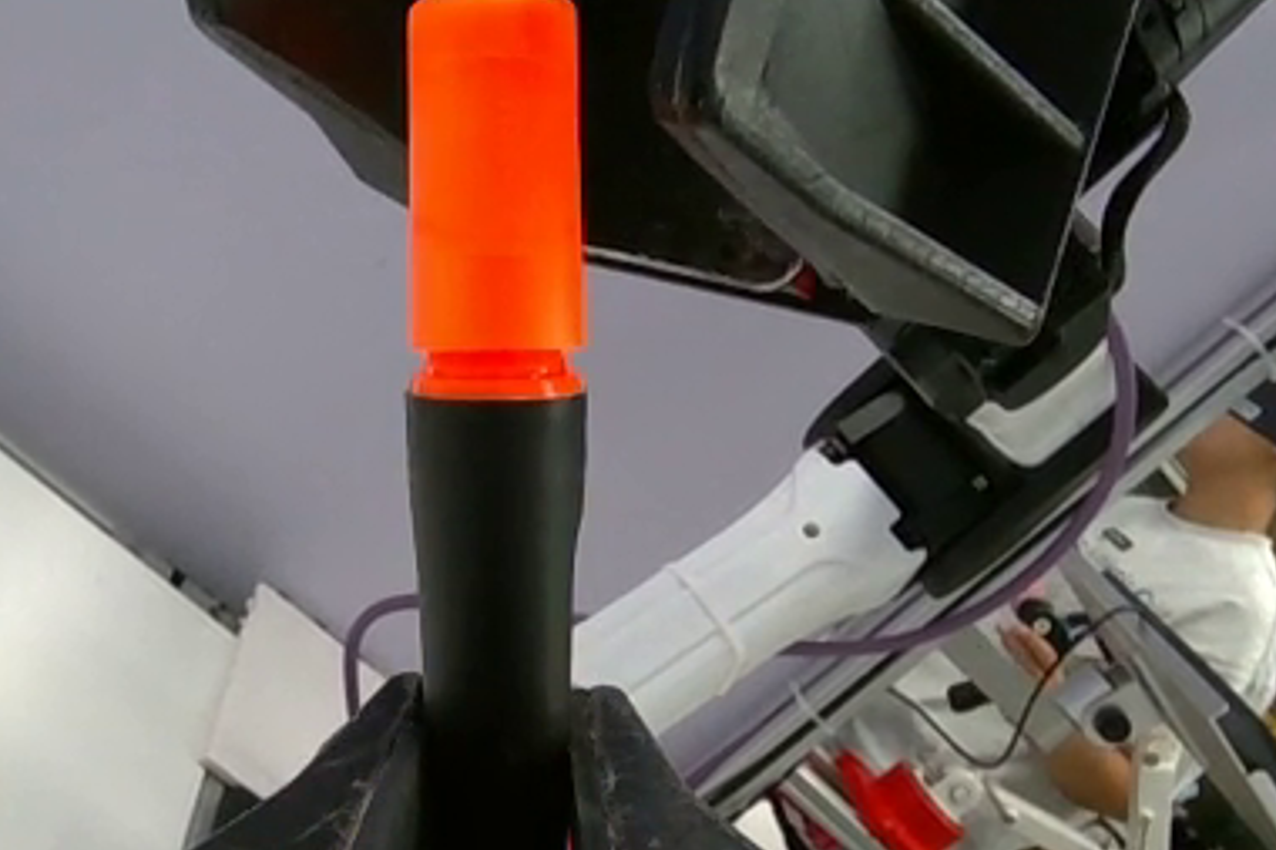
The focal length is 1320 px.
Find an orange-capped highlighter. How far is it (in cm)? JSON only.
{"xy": [491, 52], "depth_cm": 10.9}
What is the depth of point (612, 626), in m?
0.517
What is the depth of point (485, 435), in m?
0.115
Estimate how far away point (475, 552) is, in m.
0.119
